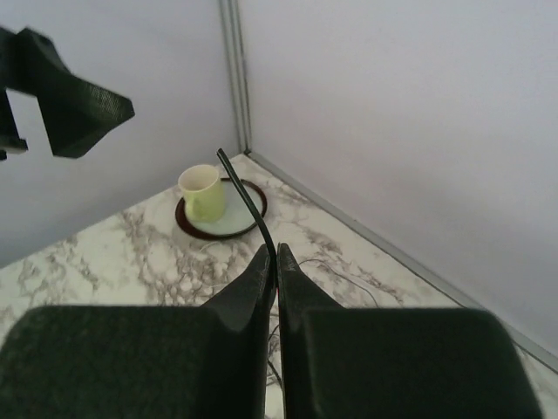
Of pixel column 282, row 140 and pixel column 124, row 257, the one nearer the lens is pixel column 124, row 257.
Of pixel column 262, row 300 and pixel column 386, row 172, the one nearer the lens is pixel column 262, row 300.
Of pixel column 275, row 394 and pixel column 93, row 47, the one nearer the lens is pixel column 275, row 394.
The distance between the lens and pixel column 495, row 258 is fifty-four centimetres.
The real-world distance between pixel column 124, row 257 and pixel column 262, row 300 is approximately sixty-nine centimetres.
